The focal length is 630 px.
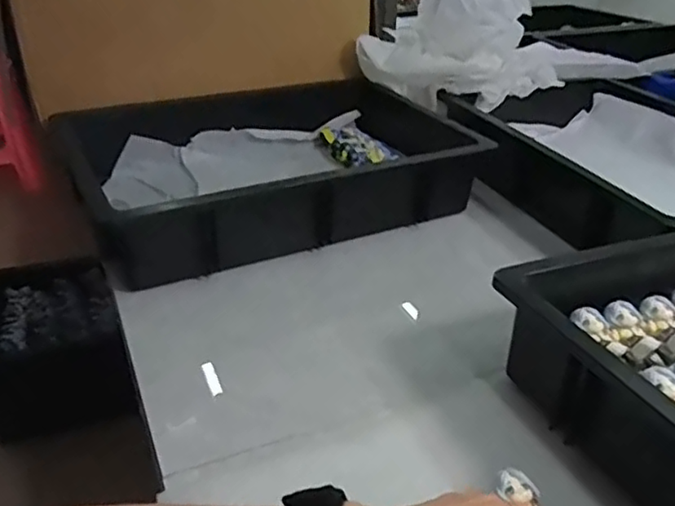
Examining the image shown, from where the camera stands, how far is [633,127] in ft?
2.974

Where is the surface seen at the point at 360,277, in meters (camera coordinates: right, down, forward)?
(0.024, 0.025, 0.653)

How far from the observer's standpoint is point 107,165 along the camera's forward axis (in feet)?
2.578

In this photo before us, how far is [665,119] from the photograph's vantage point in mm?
863

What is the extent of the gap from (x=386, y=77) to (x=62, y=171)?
45.2 centimetres

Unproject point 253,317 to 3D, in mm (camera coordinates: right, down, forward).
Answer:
(-78, 60, 578)

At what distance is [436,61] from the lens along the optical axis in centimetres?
87.6

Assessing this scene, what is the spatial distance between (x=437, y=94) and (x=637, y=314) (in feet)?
1.600

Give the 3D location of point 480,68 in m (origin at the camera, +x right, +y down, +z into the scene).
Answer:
(0.195, -0.250, 0.852)

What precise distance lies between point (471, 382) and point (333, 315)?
0.529 feet

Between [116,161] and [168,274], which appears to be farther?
[116,161]

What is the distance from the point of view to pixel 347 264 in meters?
0.664

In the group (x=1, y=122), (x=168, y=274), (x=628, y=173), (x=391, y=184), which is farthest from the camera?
(x=1, y=122)

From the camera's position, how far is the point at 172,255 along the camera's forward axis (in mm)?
588

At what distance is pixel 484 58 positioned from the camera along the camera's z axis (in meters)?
0.857

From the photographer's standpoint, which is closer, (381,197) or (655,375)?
(655,375)

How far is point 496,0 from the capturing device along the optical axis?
84.7 centimetres

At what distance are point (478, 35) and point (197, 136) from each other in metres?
0.402

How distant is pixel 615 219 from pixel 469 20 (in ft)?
1.193

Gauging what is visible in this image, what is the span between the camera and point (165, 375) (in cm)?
50.4

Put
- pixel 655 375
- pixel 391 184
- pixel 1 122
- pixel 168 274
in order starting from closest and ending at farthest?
1. pixel 655 375
2. pixel 168 274
3. pixel 391 184
4. pixel 1 122

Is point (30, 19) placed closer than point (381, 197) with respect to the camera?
No

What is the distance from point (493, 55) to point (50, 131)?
58.2cm
